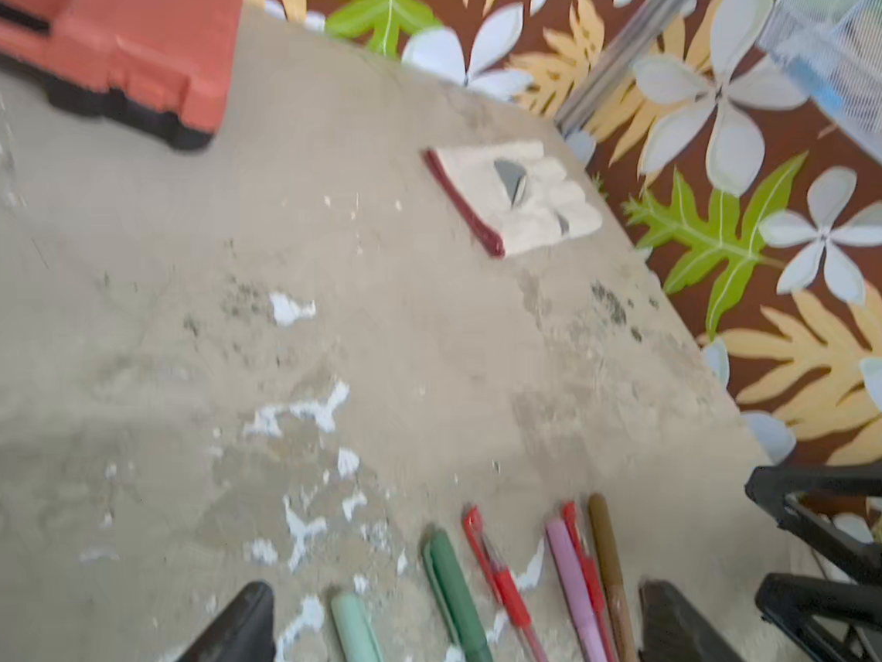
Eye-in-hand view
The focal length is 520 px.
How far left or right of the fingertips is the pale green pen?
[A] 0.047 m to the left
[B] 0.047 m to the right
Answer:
[A]
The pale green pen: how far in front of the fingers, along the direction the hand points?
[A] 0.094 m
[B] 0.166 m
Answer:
[A]
